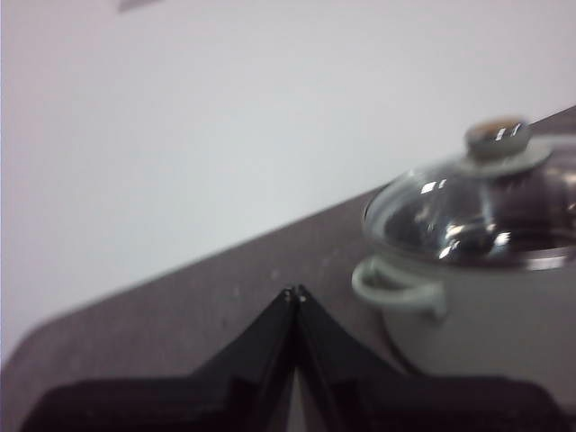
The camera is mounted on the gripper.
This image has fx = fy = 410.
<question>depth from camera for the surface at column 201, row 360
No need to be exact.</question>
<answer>Looking through the camera, the surface at column 201, row 360 is about 50 centimetres away.</answer>
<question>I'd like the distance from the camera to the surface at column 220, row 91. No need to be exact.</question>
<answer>The surface at column 220, row 91 is at a depth of 76 centimetres.</answer>
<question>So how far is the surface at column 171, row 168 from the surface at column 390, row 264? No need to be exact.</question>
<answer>The estimated distance from the surface at column 390, row 264 to the surface at column 171, row 168 is 57 centimetres.</answer>
